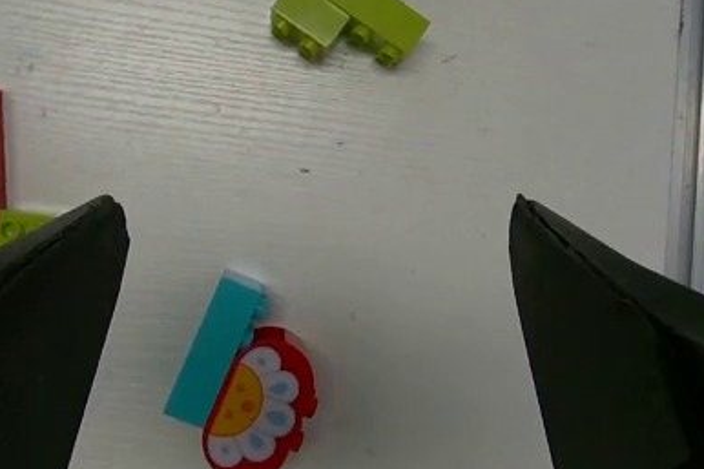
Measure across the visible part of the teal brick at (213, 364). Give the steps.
True span ≈ 6.6 cm
Endpoints: (188, 422), (251, 278)
Span in the image = sqrt((251 - 188)^2 + (422 - 278)^2) = 157 px
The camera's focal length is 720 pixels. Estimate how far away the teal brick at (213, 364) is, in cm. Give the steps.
Depth = focal length * true span / span in the image = 720 * 6.6 / 157 = 30.3 cm
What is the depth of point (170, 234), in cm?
34.2
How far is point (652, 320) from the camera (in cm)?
8.5
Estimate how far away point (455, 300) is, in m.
0.356
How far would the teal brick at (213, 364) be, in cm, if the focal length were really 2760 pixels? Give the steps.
Depth = focal length * true span / span in the image = 2760 * 6.6 / 157 = 116.0 cm
